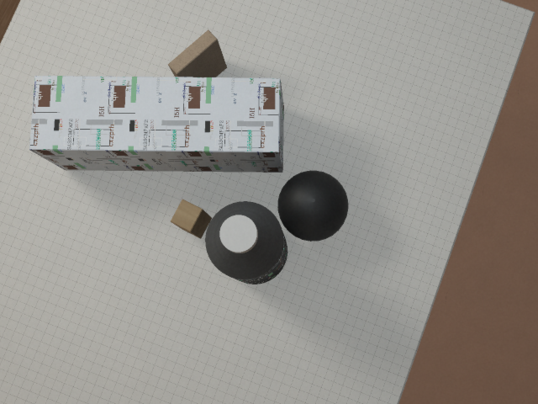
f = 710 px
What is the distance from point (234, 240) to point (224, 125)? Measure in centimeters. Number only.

13.7

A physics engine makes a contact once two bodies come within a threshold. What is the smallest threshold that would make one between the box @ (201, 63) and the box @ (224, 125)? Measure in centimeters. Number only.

0.8

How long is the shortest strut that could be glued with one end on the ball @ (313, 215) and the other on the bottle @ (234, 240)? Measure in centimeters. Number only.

0.4

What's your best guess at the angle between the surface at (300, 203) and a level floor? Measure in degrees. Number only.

21

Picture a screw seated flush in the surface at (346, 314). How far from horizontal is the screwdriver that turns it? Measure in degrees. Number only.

90

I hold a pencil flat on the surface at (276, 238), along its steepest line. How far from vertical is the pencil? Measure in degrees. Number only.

32

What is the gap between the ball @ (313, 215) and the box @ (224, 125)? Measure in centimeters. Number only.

1.6

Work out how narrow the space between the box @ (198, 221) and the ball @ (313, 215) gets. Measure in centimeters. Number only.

7.1

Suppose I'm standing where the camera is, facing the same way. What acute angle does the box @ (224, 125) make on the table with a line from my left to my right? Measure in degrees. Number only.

1

